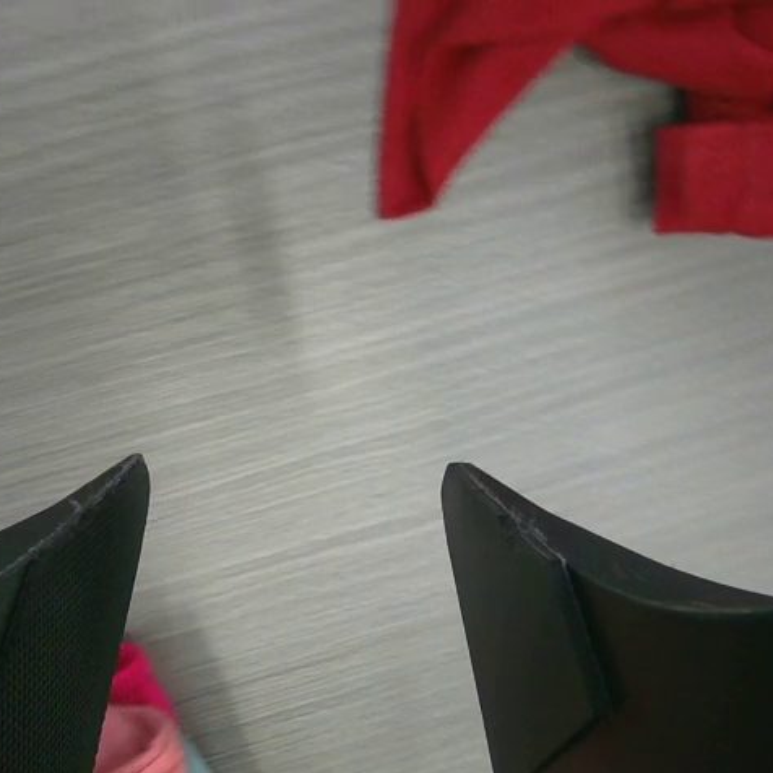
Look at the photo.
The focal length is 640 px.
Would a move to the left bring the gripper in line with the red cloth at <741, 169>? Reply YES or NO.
NO
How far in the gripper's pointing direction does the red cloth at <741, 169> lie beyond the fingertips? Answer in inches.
6.5 inches
